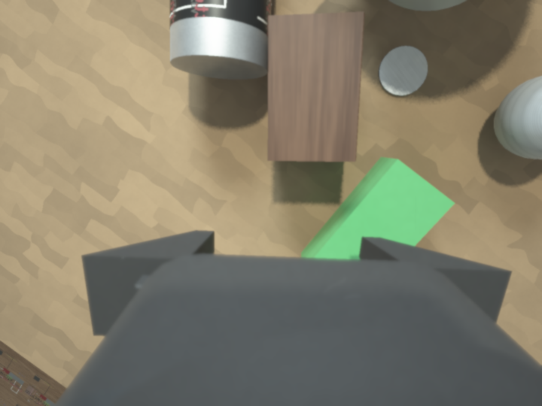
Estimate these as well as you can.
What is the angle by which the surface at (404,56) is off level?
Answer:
0°.
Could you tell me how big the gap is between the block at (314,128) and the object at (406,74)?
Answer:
0.6 in.
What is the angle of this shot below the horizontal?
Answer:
78°.
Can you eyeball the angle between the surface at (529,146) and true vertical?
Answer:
26°.
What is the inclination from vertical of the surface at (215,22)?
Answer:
78°.
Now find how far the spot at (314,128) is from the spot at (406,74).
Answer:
2.9 in.
